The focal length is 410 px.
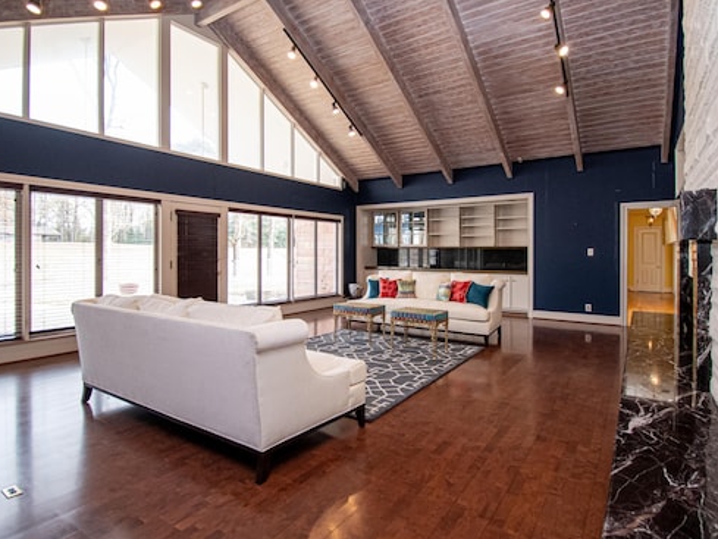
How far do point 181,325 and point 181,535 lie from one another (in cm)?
118

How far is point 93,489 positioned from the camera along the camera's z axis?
7.54 feet

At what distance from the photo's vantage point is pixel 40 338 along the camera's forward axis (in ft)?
16.7

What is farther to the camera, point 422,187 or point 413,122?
point 422,187

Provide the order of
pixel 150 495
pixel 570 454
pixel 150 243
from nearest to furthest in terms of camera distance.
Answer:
pixel 150 495, pixel 570 454, pixel 150 243

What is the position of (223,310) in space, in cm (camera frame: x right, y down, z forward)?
(-97, 29, 295)

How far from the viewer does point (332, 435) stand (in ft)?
9.88

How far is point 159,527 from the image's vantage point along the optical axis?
6.50ft

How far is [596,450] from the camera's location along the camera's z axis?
8.92 ft

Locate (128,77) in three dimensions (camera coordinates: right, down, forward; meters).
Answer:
(-3.35, -2.80, 5.83)

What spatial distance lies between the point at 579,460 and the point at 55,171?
20.7ft

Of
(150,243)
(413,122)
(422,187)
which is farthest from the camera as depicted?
(422,187)

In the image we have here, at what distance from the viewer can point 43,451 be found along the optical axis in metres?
2.73

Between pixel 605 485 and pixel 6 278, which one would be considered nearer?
pixel 605 485

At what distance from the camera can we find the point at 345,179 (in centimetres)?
1000

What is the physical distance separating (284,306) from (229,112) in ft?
12.7

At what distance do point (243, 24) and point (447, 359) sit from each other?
5.99 metres

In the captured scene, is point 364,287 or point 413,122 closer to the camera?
point 413,122

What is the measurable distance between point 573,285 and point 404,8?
5643mm

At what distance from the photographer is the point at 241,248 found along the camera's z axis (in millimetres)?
7744

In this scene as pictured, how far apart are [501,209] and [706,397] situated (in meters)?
7.41

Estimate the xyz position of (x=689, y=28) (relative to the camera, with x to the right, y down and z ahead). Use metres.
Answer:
(2.18, -1.59, 2.66)

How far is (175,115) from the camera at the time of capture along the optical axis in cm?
644
